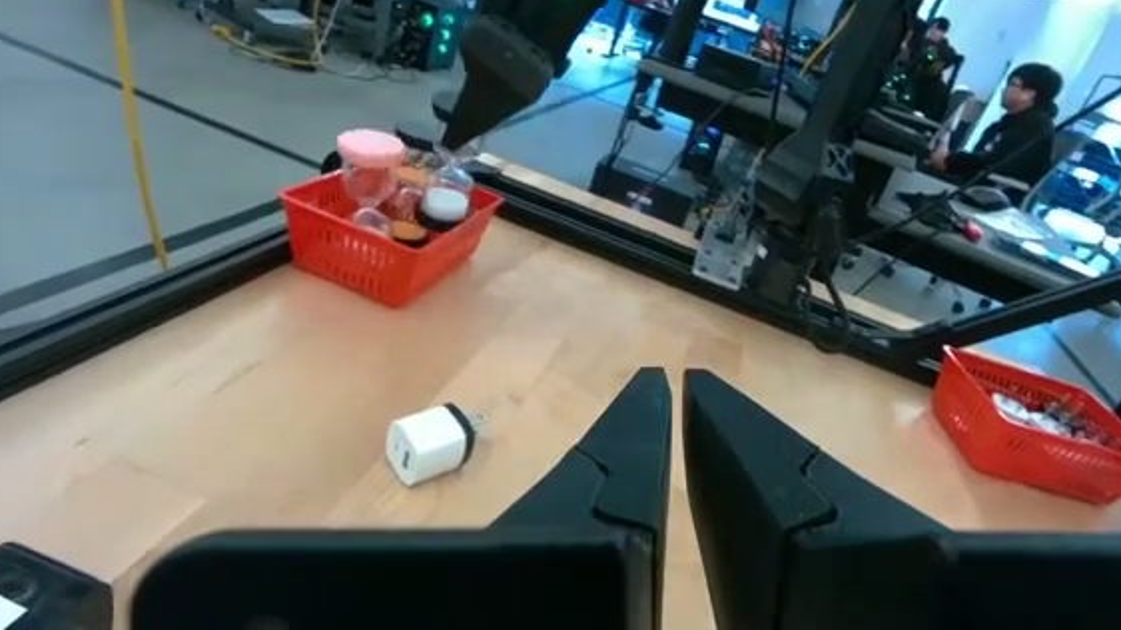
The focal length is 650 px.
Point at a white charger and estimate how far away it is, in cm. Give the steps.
Location: (433, 433)
Opposite edges: (387, 459), (479, 425)
Span in pixels = sqrt((479 - 387)^2 + (459 - 425)^2) = 98 px
Actual span ≈ 4.8 cm
Distance = focal length * actual span / span in pixels = 650 * 4.8 / 98 = 31.8 cm
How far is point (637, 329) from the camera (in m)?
0.543
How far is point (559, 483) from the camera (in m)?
0.067
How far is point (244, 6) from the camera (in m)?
3.756
